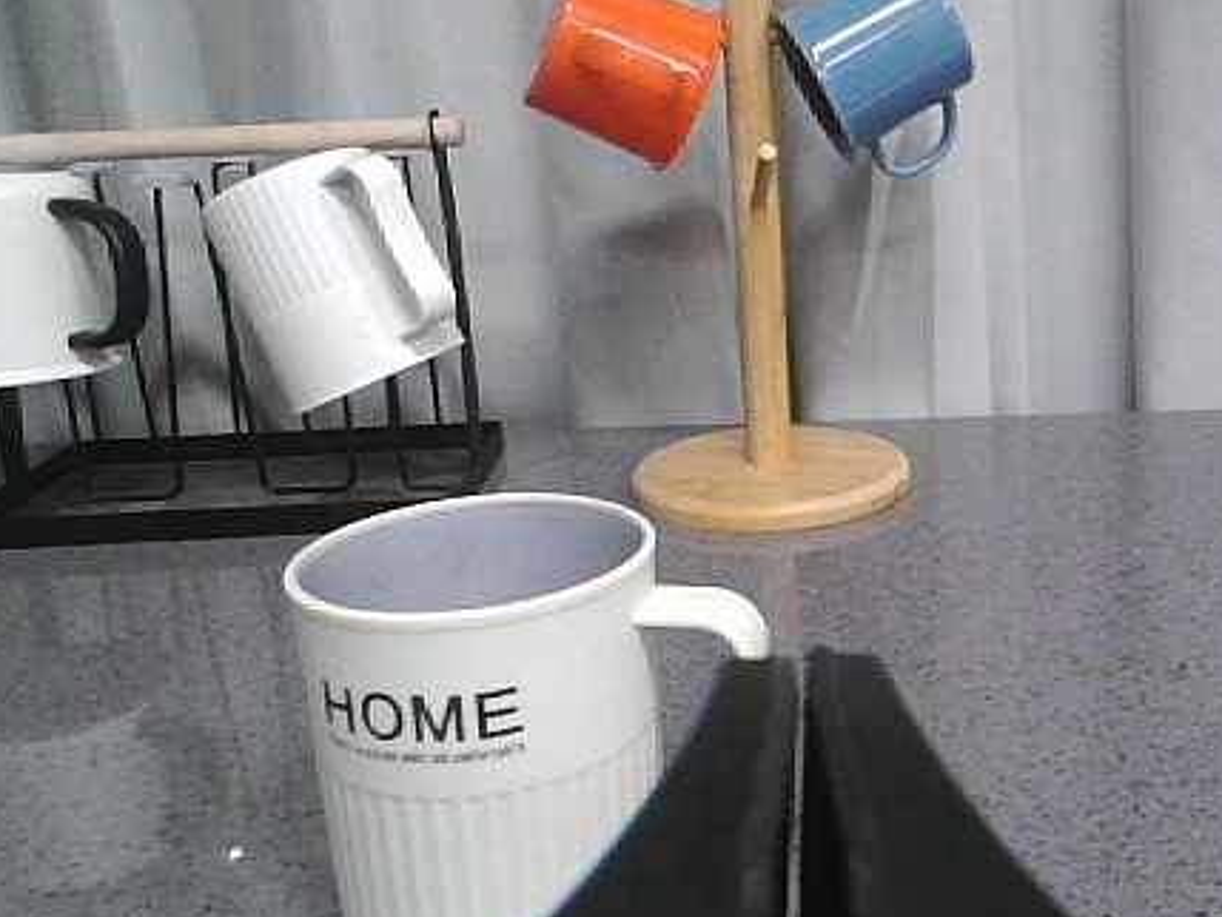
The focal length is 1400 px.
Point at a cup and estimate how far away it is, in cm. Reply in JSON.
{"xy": [471, 625], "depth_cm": 28.4}
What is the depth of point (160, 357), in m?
0.749
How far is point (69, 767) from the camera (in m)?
0.433
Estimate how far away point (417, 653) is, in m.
0.285
